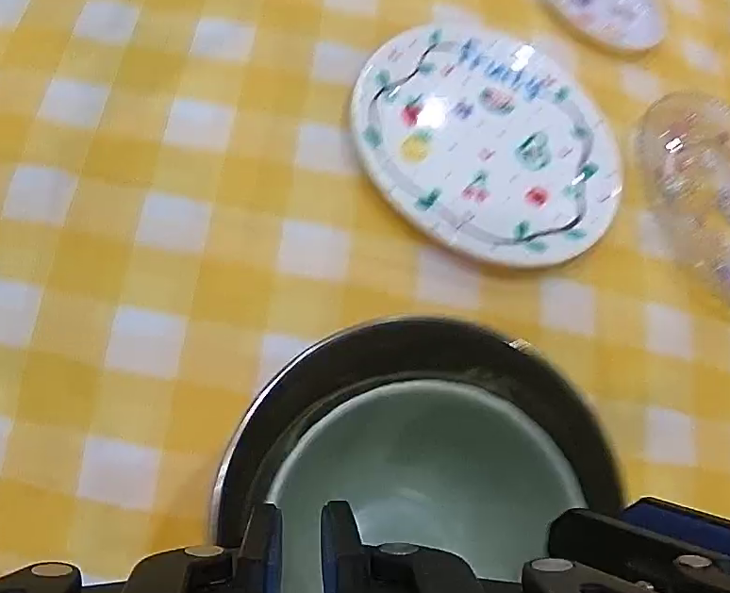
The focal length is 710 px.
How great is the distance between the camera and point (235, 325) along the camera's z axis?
0.293 m

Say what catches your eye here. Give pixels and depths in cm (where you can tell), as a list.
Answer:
- pale green bowl (426, 469): 19.7 cm
- yellow checked cloth (25, 195): 29.0 cm
- clear glass dish (728, 205)
- steel bowl (403, 346): 19.9 cm

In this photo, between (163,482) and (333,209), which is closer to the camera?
(163,482)

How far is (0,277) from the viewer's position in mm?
274

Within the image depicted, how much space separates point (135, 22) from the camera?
34.0cm

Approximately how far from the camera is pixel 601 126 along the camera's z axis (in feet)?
1.231

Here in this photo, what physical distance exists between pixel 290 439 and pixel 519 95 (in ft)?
0.865

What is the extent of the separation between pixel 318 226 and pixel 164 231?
0.227ft

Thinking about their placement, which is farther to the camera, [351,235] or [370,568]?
[351,235]

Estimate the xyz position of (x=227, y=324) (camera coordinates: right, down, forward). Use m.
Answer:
(-0.057, 0.012, 0.292)

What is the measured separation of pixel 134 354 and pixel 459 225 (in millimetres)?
158

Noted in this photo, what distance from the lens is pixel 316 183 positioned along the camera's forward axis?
328 mm

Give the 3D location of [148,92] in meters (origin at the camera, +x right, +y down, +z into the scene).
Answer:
(-0.104, -0.102, 0.325)

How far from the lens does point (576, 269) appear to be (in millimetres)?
348

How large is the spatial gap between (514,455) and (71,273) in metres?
0.197

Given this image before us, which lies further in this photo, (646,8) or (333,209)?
(646,8)

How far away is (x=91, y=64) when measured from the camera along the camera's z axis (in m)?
0.324

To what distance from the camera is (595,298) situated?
345 mm
